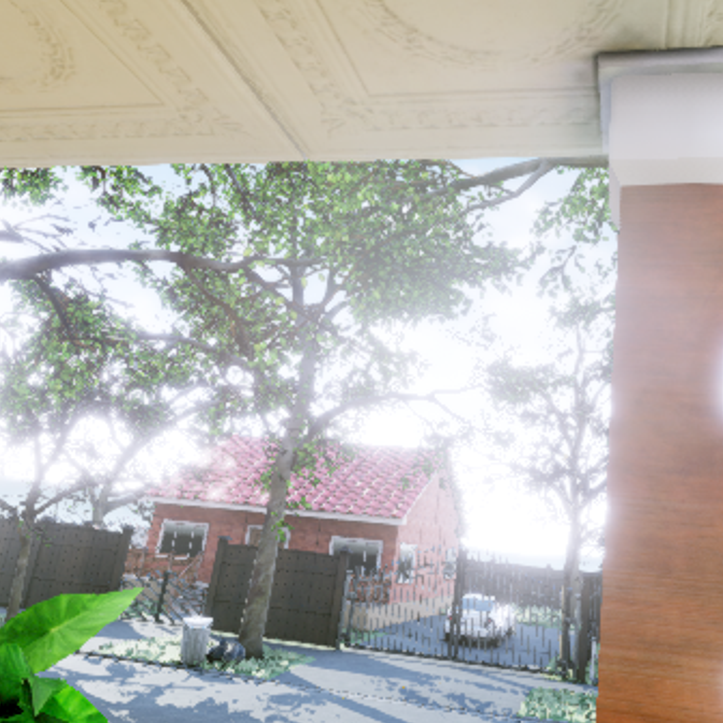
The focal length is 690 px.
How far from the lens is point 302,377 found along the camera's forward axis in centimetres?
1953

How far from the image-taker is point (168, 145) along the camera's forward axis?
5.50ft

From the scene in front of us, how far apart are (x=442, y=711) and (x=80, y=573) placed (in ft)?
43.9

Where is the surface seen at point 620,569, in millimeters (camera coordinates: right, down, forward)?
(361, 286, 903)

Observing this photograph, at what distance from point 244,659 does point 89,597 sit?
14.8 meters

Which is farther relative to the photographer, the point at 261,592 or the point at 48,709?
the point at 261,592

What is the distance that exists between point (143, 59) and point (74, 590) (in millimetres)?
23821

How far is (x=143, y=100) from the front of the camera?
1515mm

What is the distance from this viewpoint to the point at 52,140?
1.76 metres

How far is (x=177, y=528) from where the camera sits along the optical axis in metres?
28.5

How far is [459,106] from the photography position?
1312 mm

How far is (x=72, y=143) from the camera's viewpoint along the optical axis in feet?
5.75

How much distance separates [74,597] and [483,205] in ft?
26.3

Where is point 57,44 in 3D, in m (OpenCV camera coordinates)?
(-0.54, -0.59, 1.39)

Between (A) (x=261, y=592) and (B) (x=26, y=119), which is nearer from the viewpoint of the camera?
(B) (x=26, y=119)

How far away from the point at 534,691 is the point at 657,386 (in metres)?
16.1

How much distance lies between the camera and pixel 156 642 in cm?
1847

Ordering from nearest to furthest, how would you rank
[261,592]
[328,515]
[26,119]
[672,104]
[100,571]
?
[672,104]
[26,119]
[261,592]
[100,571]
[328,515]

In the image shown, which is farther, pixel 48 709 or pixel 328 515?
pixel 328 515

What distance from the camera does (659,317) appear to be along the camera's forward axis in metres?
0.98

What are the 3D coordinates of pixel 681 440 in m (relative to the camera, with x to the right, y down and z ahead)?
(0.46, 0.11, 0.92)

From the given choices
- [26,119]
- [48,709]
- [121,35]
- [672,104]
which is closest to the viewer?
[672,104]

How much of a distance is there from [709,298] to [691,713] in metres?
0.57
